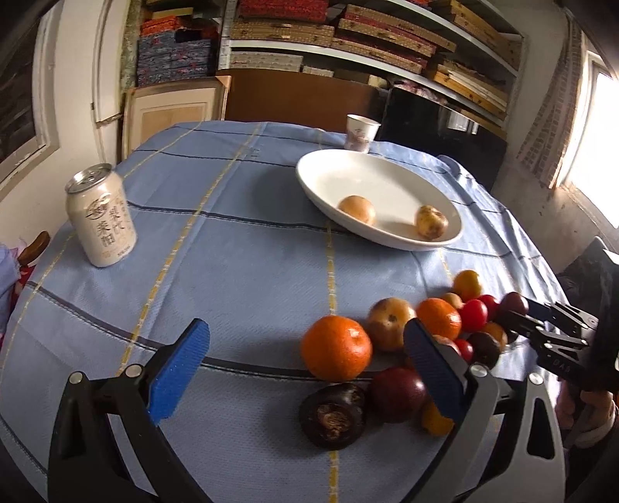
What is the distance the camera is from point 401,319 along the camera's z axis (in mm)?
166

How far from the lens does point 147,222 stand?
0.767 ft

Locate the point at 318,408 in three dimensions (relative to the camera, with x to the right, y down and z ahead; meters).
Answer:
(0.007, 0.091, 0.121)

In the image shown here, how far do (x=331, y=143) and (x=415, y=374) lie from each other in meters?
0.52

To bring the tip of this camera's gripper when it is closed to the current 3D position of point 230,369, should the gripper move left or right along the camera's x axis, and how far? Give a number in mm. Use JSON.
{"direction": "left", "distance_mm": 52}

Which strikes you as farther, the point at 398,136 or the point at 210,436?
the point at 398,136

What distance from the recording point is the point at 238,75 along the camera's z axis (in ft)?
3.17

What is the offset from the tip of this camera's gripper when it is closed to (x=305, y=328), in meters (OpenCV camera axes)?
(-0.001, 0.023, 0.051)

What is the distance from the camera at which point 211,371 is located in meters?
0.14

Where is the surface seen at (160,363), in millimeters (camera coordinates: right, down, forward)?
(-52, 38, 67)

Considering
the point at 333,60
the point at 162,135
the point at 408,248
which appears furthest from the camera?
the point at 333,60

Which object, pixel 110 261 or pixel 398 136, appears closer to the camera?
pixel 110 261

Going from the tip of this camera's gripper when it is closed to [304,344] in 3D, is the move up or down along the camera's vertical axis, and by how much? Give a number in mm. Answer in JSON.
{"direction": "down", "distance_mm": 22}

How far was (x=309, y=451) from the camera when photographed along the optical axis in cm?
11.2

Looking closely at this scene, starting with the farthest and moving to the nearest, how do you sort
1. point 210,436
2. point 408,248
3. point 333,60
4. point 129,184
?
point 333,60 > point 129,184 > point 408,248 > point 210,436

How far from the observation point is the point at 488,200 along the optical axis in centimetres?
48.4

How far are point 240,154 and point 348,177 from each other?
0.649 ft

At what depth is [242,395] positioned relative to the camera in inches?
5.30

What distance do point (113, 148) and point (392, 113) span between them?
1.63 metres

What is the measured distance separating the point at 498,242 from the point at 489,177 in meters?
1.39

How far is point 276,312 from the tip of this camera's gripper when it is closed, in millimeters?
63

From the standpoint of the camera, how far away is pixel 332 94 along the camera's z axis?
1.06 metres

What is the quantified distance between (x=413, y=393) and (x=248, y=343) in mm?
121

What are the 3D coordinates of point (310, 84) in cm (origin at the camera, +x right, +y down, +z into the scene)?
(2.5, -89.8, 102.6)

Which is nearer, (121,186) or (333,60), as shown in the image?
(121,186)

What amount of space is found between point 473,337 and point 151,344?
26.6 cm

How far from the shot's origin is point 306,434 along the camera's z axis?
115 mm
